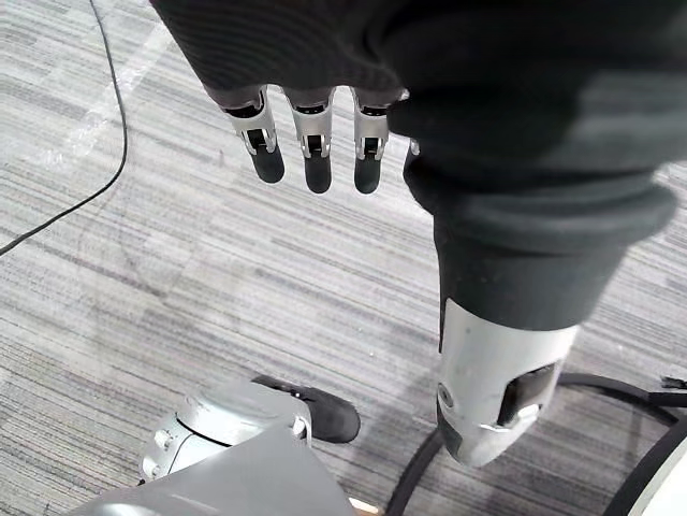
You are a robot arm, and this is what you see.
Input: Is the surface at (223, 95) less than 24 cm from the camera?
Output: yep
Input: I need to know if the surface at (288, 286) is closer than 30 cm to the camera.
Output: nope
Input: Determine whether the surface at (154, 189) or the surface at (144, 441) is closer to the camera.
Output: the surface at (144, 441)
